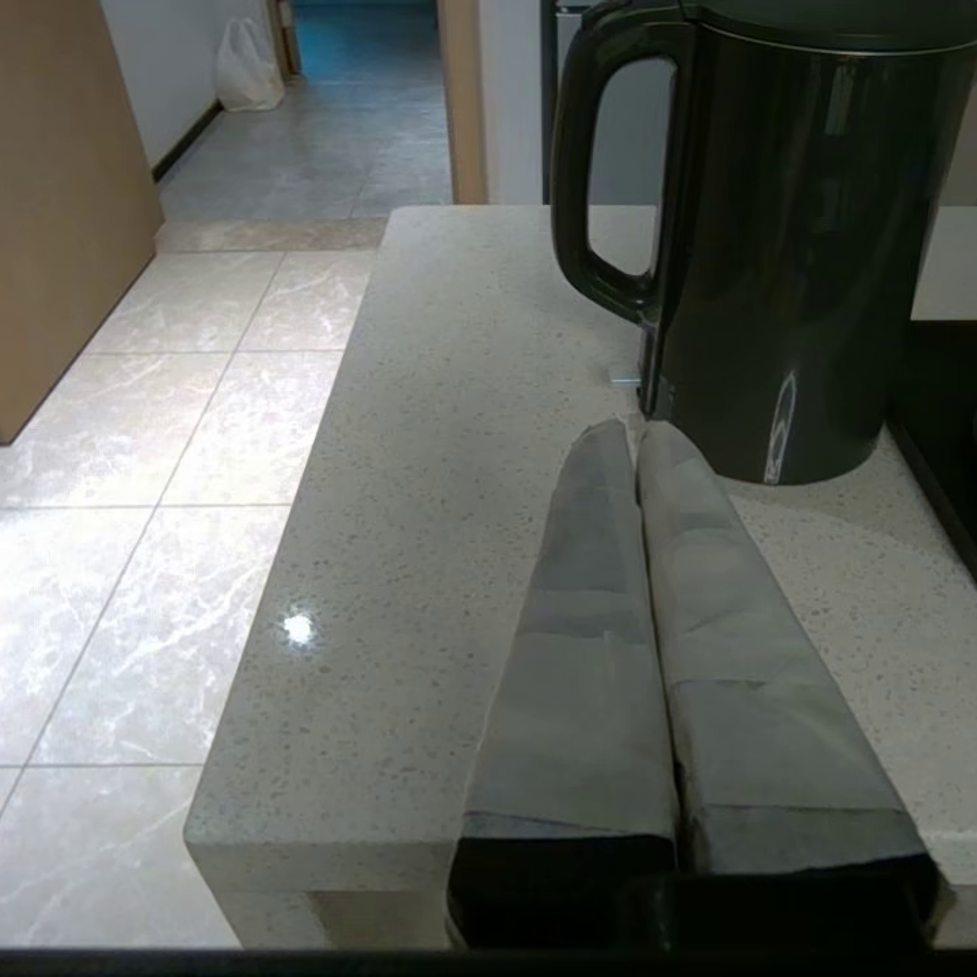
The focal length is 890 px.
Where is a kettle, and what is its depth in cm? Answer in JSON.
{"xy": [824, 83], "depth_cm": 35.3}
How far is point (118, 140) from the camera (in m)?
2.616
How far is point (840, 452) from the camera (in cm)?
47.6
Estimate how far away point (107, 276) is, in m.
2.521
